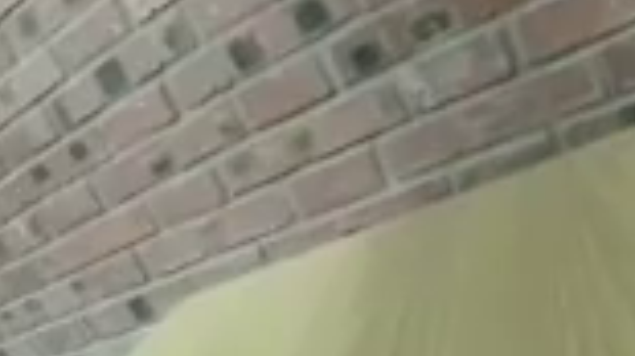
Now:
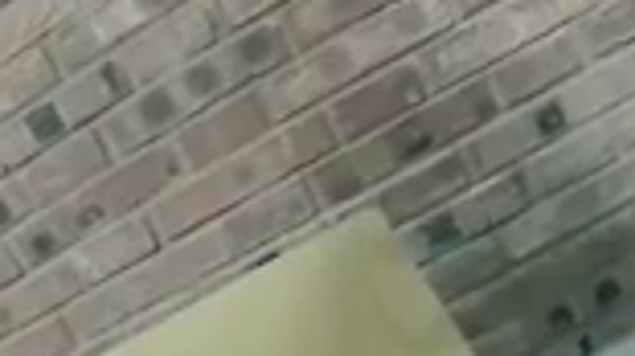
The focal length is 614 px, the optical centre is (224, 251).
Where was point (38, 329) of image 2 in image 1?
[342, 162]
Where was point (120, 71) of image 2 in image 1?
out of view
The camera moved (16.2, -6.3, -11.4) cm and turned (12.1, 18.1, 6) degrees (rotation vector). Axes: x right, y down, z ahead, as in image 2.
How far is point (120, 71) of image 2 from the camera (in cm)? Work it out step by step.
Match in image 1: out of view, so can't triangulate
Depth ≈ 70.8 cm
